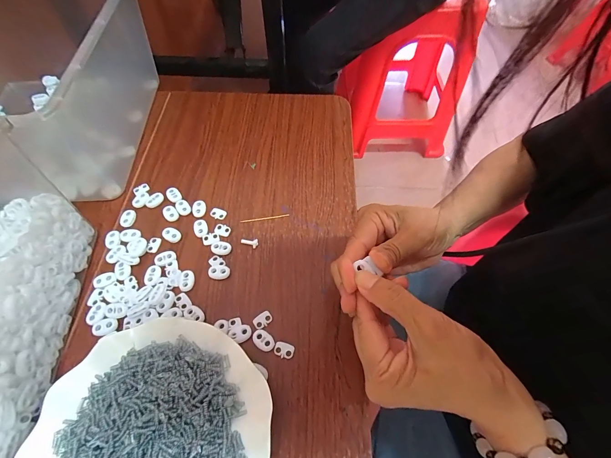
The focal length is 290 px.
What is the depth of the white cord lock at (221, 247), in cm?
32.9
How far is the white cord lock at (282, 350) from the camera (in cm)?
27.7
